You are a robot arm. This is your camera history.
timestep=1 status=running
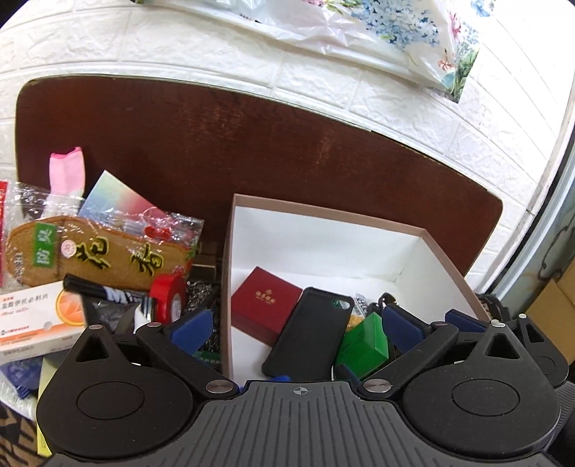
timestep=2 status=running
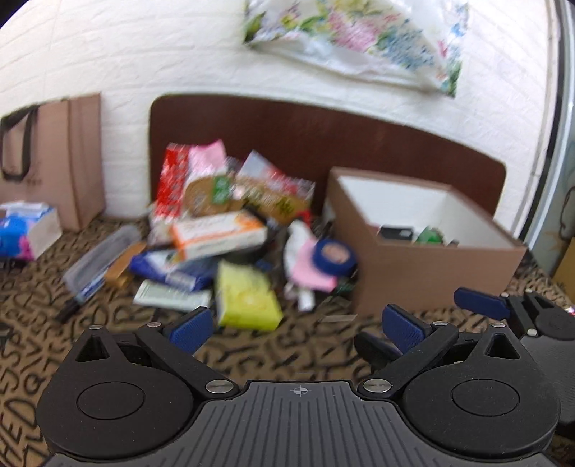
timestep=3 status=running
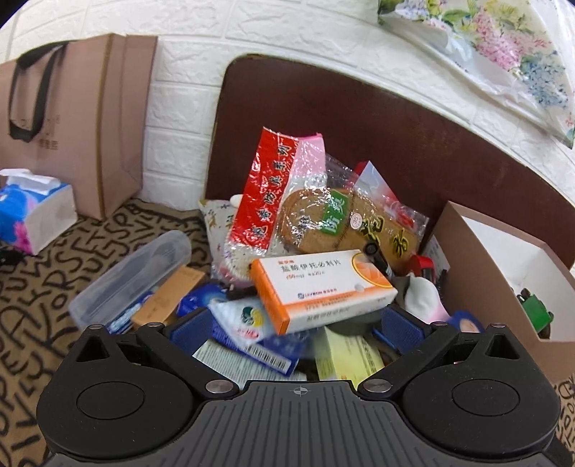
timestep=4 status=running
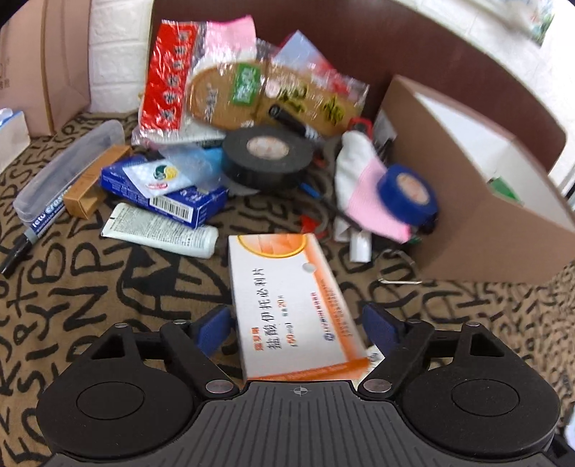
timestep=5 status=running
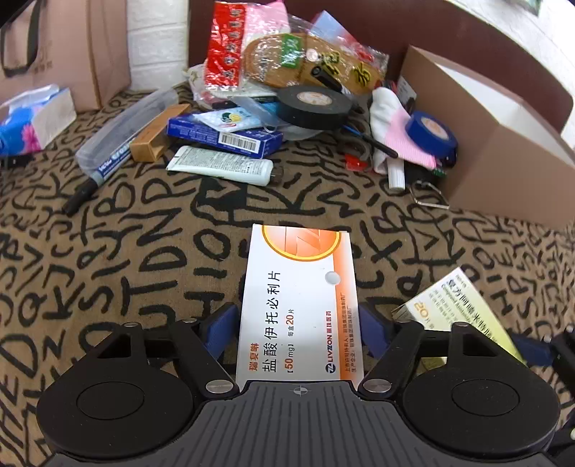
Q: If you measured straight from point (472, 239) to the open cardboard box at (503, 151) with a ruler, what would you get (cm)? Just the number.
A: 10.0
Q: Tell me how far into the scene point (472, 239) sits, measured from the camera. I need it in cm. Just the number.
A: 24.1
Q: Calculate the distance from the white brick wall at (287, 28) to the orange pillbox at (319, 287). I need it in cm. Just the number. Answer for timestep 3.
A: 34.1
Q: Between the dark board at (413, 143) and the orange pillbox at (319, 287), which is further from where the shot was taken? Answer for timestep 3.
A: dark board
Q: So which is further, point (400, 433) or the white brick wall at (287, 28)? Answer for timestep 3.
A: white brick wall at (287, 28)
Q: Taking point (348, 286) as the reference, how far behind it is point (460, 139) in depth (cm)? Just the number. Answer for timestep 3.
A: 10.8
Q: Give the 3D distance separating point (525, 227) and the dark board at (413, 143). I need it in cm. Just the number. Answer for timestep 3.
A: 30.8
